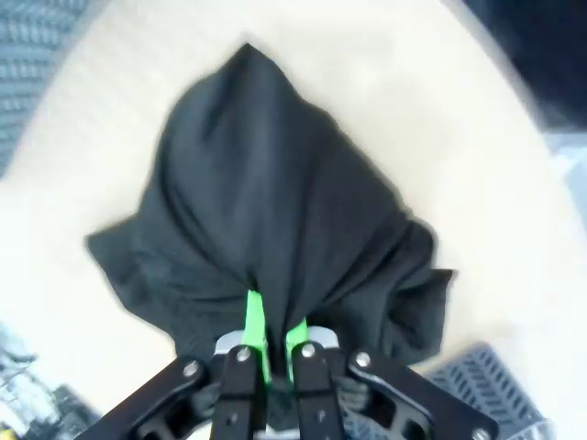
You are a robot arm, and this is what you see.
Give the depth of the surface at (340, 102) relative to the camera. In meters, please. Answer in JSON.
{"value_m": 0.221}

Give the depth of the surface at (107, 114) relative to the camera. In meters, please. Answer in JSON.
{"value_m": 0.234}

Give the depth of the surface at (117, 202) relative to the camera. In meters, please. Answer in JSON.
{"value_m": 0.260}

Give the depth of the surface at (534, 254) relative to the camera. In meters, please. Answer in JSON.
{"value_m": 0.249}

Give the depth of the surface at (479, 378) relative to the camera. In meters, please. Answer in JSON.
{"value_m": 0.237}

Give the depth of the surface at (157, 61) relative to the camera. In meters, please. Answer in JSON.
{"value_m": 0.218}

